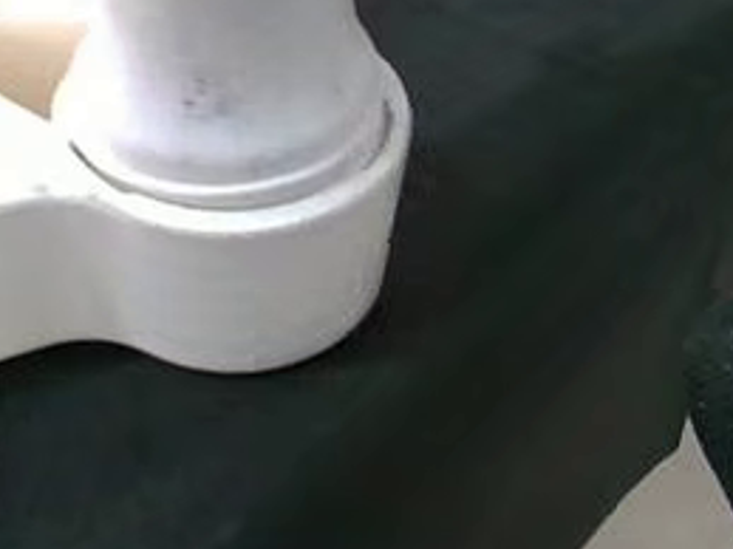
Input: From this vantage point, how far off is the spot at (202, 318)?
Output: Roughly 8.4 inches.
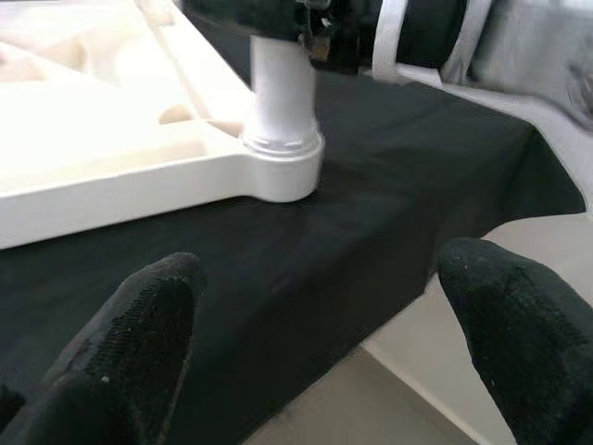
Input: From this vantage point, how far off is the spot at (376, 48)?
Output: Roughly 6.5 inches.
